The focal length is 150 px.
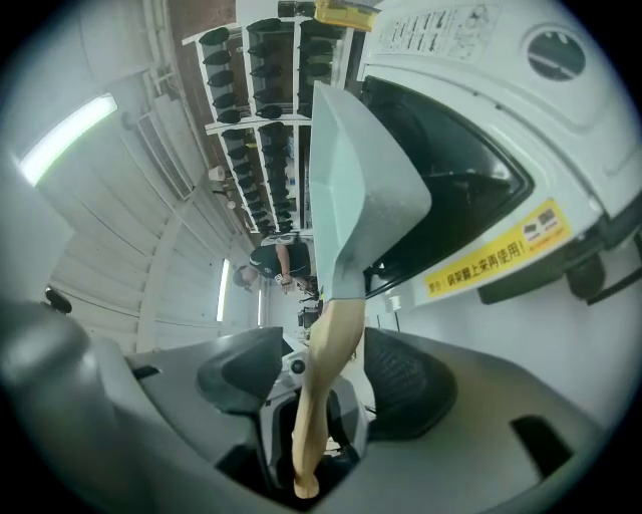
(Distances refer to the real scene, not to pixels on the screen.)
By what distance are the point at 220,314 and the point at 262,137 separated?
2861 millimetres

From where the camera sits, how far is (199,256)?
7.819 feet

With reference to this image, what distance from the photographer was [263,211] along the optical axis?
8.130 feet

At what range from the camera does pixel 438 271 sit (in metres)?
0.080

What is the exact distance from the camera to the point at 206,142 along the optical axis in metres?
1.689

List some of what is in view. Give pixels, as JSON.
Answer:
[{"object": "handle", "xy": [326, 351]}]

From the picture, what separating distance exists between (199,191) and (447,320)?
351.7cm

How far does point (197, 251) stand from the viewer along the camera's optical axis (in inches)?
91.68

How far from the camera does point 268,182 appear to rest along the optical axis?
1.918 metres

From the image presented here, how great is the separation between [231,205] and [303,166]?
1.420 m

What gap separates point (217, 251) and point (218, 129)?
261.5 centimetres

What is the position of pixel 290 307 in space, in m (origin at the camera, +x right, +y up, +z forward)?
(-1.137, -1.911, 5.326)

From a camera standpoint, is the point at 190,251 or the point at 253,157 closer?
the point at 253,157

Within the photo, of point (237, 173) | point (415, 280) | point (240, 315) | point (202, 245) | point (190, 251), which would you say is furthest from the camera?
point (240, 315)

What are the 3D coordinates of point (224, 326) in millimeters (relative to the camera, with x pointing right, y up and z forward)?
(-2279, -1670, 3005)

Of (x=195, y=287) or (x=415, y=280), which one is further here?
(x=195, y=287)

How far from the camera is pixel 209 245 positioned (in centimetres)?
272.5

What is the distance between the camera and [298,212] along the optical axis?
2.518 meters
